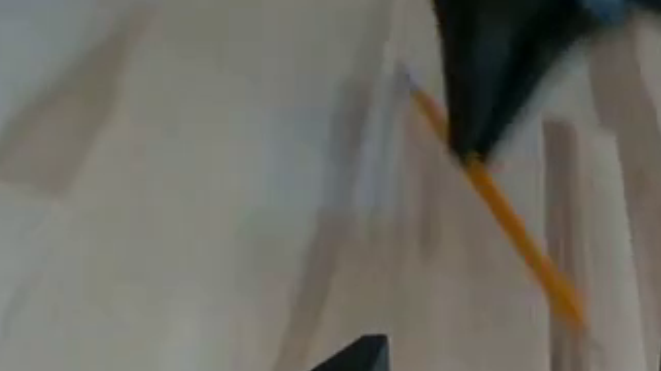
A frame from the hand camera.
The surface at column 283, row 355 nearer to the lens than the surface at column 303, row 50? Reply YES or NO.
YES.
The surface at column 75, row 23 nearer to the lens than the surface at column 303, row 283? Reply YES or NO.
NO.
what depth is the surface at column 279, row 306 at
Report lengths in centimeters. Digits only.
23.5
